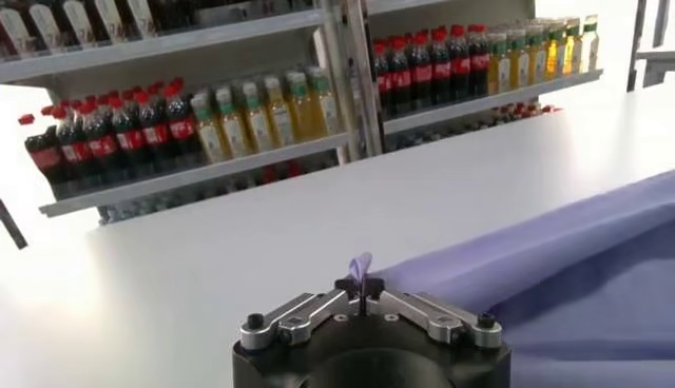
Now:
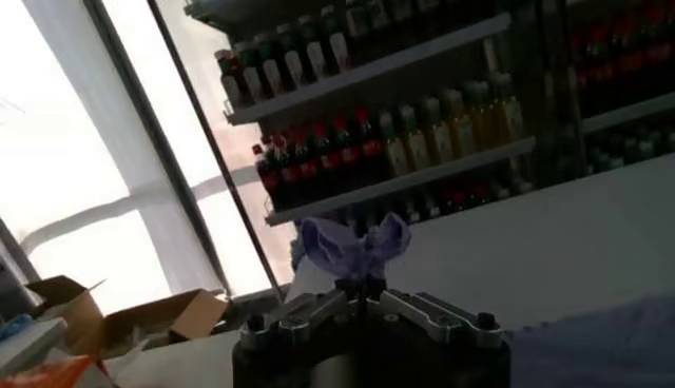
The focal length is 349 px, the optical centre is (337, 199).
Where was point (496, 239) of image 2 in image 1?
[244, 221]
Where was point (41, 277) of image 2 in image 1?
out of view
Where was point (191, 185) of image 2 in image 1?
out of view
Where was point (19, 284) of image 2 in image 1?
out of view
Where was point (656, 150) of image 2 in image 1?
hidden
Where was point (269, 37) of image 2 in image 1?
out of view
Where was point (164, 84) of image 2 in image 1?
out of view
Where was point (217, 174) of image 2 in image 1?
out of view
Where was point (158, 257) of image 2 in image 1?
out of view
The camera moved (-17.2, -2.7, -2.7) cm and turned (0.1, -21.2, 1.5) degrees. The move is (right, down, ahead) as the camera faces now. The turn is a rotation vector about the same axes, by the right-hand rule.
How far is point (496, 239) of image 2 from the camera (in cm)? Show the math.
Same point in image 1: (244, 221)
Lens distortion: small
Without the rotation = (244, 221) rotated by (-0.1, 21.2, -1.5) degrees = (376, 222)
Disparity in x = 376 - 496 = -120 px
Pixels from centre = 376 - 337 = 39 px
Depth = (focal length × move right - pixels from centre × move ahead) / disparity = (349 × (-17.2) - 39 × (-2.7)) / (-120) = (-6002.8 - (-105.3)) / (-120) = -5897.5 / (-120) = 49.1 cm
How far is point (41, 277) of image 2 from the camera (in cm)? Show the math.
Same point in image 1: out of view, so can't triangulate
Depth ≈ 224.9 cm
